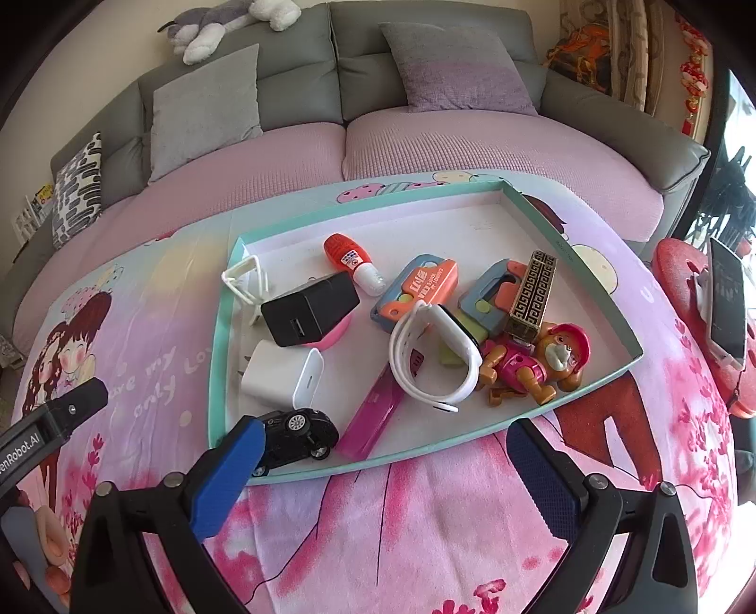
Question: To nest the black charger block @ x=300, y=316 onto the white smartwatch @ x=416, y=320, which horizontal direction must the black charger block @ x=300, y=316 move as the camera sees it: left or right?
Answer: Right

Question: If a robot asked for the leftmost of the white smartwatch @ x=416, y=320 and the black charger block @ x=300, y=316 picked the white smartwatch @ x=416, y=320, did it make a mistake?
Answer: Yes

